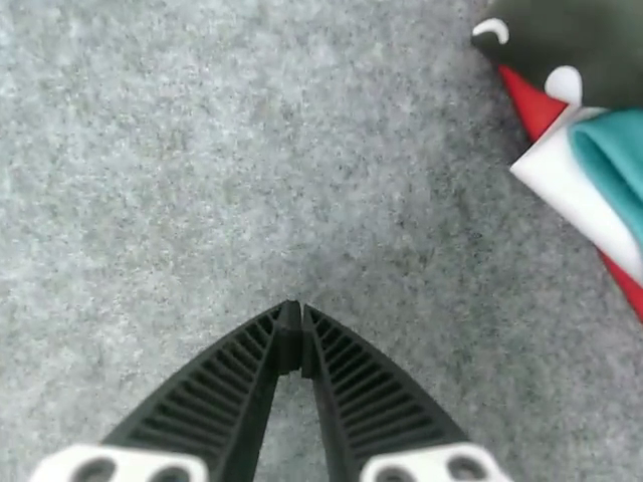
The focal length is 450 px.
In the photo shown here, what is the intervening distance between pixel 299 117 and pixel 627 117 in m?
0.088

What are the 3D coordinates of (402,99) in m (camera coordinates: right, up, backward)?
(0.023, 0.045, -0.144)

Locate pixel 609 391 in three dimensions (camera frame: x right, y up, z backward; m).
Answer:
(0.082, -0.044, -0.134)

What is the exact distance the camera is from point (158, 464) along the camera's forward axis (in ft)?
0.236

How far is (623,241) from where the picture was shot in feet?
0.371

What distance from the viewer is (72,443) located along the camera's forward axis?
133 mm

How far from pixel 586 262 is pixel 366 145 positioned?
0.076m

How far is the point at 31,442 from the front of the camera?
0.133 metres

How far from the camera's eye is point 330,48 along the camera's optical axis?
0.477 ft

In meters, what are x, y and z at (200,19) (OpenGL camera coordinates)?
(-0.042, 0.072, -0.147)

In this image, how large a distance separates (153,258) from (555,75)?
119 mm

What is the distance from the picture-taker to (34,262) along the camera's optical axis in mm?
138

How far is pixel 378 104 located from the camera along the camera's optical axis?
0.143m

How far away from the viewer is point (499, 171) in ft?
0.462

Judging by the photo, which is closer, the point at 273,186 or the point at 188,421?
the point at 188,421

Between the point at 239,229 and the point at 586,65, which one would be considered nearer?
the point at 586,65

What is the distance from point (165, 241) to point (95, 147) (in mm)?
37

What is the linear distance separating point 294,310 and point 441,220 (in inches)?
2.07

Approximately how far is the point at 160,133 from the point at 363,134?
0.064 m

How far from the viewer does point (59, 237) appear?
139 mm
